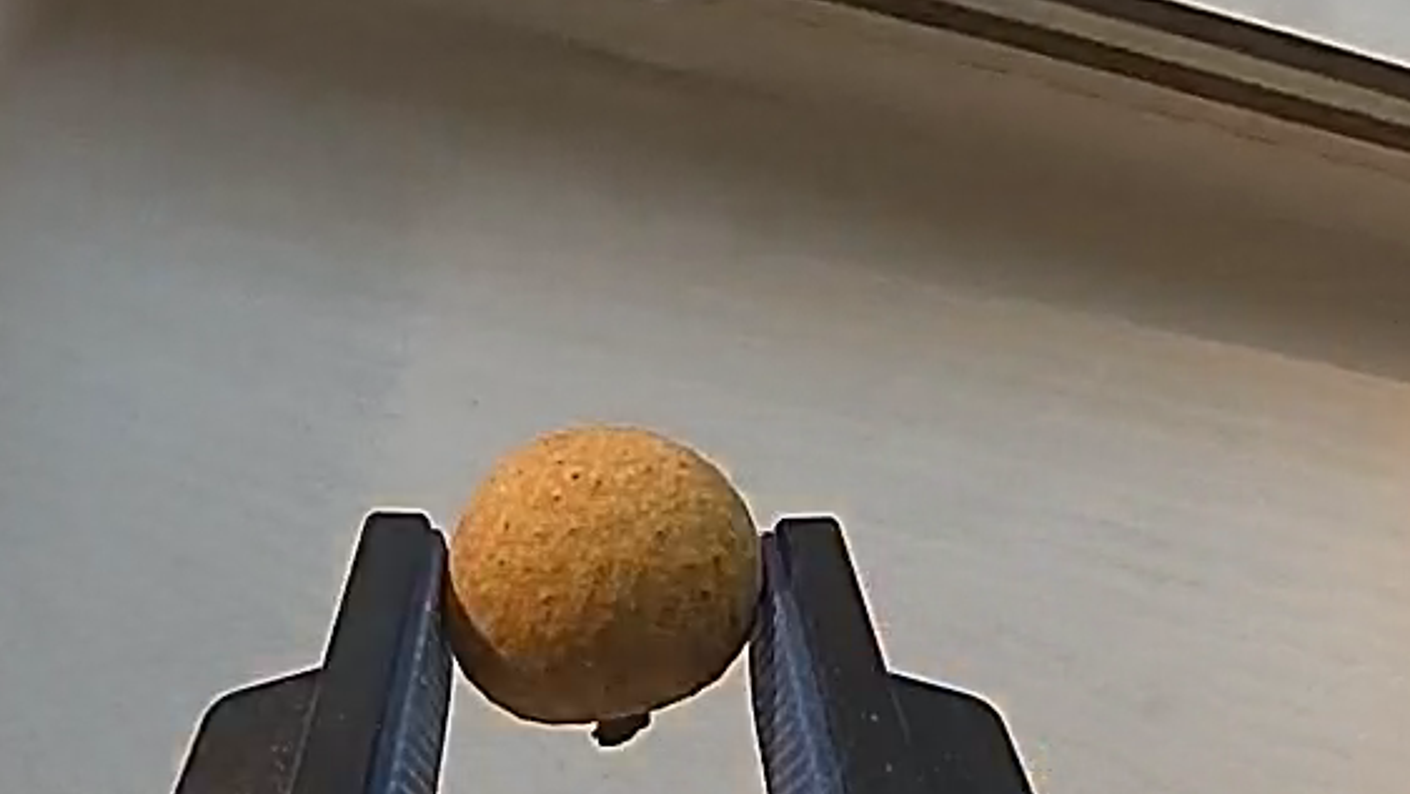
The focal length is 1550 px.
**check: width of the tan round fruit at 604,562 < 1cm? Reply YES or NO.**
NO.

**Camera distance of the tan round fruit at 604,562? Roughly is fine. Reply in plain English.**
11cm from the camera.

